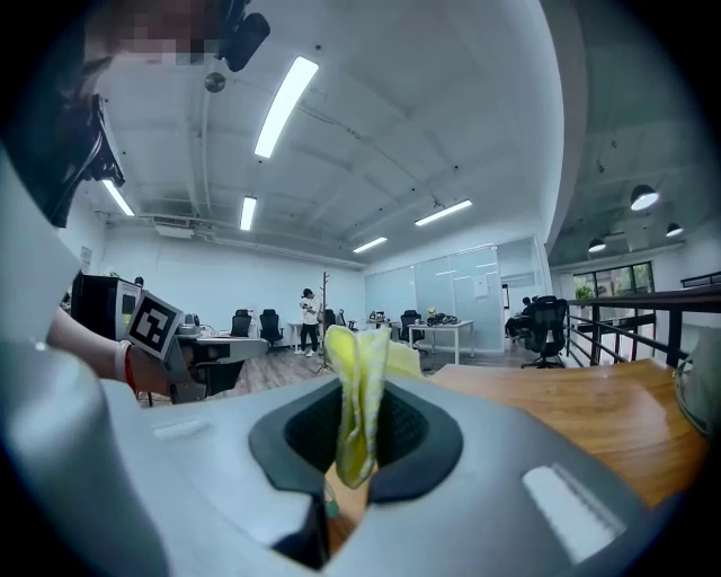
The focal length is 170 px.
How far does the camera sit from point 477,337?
3.349 meters

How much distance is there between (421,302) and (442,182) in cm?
302.7

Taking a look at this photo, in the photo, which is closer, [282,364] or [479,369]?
[479,369]

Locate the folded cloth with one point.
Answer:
[357, 390]

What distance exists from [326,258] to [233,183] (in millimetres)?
3209

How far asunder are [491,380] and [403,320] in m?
3.673

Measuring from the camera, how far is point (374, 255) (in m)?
6.157

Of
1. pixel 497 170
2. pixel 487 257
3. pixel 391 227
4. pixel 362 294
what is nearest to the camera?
pixel 497 170

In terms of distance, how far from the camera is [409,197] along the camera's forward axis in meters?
3.761

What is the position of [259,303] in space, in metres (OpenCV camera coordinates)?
(-2.765, 0.385, 4.277)

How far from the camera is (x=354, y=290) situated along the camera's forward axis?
240.89 inches

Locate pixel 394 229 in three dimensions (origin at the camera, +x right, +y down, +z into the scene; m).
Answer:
(1.105, -1.948, 5.277)

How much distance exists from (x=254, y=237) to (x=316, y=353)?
3.537 m

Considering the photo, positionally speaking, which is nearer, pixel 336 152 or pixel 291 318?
pixel 336 152

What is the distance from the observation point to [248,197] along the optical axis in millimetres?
2232

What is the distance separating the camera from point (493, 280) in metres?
3.191

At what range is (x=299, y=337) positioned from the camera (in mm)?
4778

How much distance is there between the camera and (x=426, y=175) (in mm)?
3022
